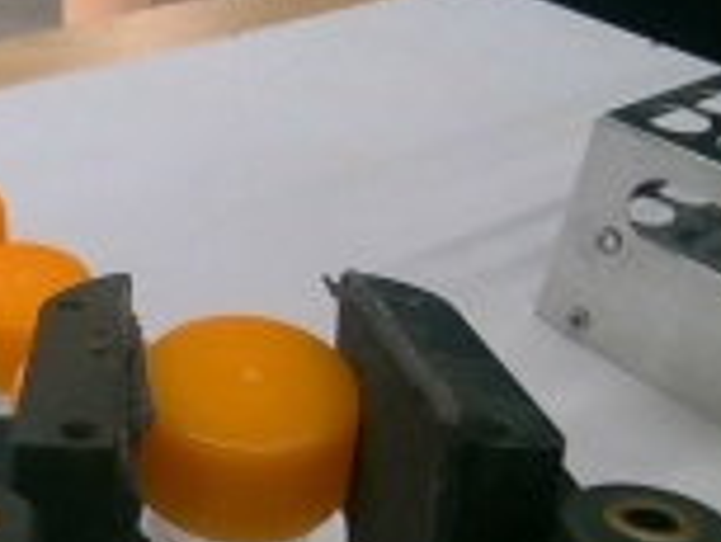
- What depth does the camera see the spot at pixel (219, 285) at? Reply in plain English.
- I'd estimate 35 centimeters.
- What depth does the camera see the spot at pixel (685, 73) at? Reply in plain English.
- I'd estimate 58 centimeters.
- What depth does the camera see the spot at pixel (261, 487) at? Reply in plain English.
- I'd estimate 9 centimeters.
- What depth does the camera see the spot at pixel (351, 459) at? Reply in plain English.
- I'd estimate 10 centimeters.
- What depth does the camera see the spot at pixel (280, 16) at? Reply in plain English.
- I'd estimate 65 centimeters.
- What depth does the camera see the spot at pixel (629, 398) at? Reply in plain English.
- I'd estimate 34 centimeters.
